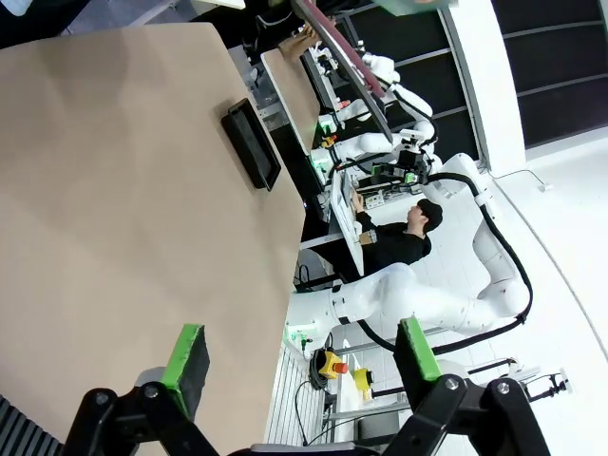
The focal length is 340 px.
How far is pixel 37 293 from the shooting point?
21.9cm

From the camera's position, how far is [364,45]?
386.3 centimetres

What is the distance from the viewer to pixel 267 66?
5.166 feet

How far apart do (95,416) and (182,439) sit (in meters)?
0.031

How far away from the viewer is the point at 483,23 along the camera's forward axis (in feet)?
10.263

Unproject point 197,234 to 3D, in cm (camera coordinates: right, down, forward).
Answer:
(-15.0, 0.1, 47.0)

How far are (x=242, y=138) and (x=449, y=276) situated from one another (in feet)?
10.495

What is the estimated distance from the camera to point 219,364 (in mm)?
425

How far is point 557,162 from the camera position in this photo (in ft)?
11.421

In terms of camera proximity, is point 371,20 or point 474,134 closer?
point 371,20

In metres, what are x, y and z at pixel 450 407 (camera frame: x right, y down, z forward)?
(0.043, 0.050, 0.085)

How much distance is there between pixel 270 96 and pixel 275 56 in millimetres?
235

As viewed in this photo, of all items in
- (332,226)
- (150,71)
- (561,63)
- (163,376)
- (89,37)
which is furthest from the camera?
(561,63)

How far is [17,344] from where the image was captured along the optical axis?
0.610 feet

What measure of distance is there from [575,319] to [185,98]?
118.43 inches

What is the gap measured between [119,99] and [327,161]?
167.8cm

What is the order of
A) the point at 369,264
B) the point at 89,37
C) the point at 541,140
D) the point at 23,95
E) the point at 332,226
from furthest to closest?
the point at 541,140, the point at 369,264, the point at 332,226, the point at 89,37, the point at 23,95

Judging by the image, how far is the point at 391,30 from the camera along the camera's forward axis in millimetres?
3688

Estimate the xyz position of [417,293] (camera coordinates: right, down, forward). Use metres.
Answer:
(0.302, 0.159, 0.873)

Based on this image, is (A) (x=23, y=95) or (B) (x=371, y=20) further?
(B) (x=371, y=20)

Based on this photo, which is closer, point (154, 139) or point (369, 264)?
point (154, 139)

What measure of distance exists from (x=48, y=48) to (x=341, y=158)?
5.639 feet

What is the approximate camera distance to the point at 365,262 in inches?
94.27
